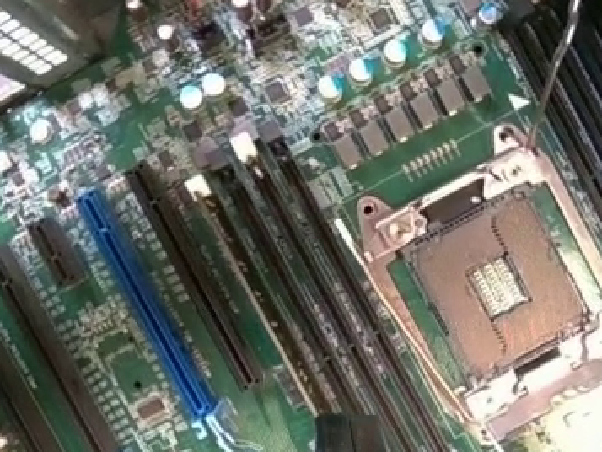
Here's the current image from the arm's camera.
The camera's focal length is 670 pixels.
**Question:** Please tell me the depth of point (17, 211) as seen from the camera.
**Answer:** Approximately 9.7 in.

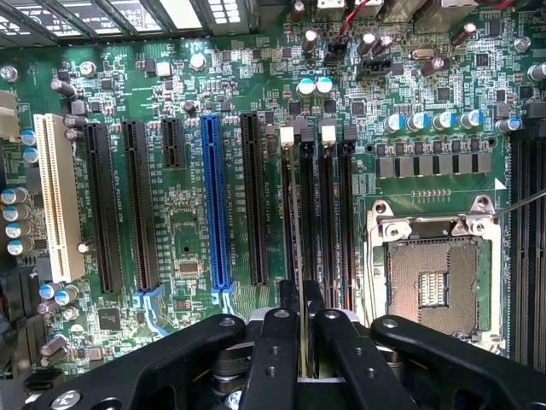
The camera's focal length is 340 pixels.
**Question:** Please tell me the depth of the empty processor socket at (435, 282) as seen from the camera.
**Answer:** Approximately 7.3 in.

